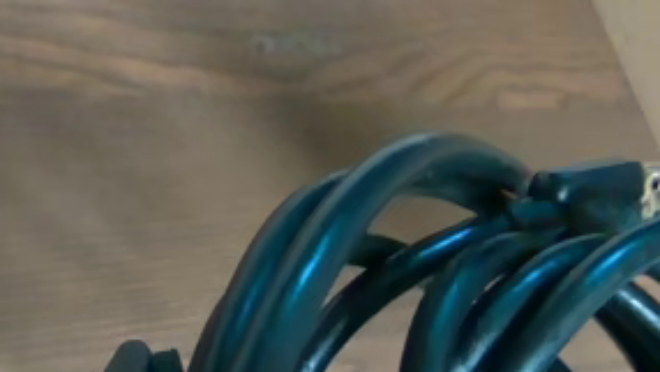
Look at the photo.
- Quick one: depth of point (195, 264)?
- 42.3 centimetres, roughly.
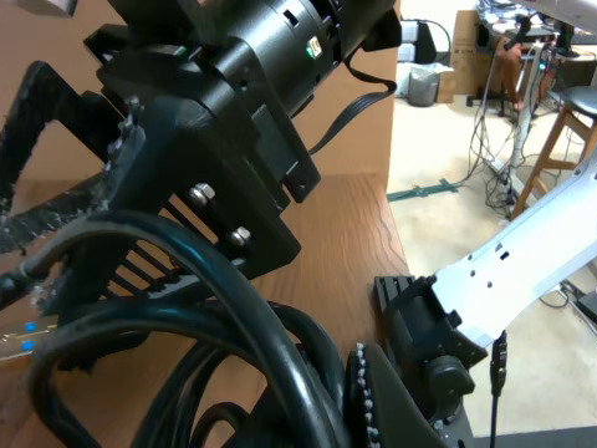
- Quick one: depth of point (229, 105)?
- 11.2 centimetres, roughly.
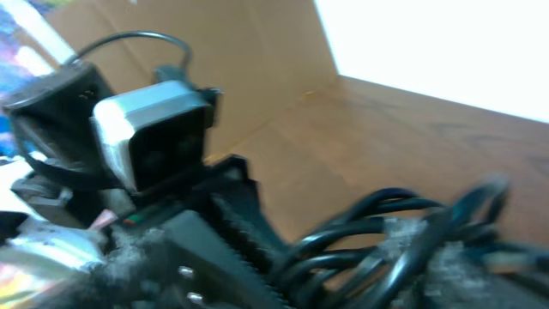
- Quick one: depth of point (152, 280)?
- 7.8 centimetres, roughly.
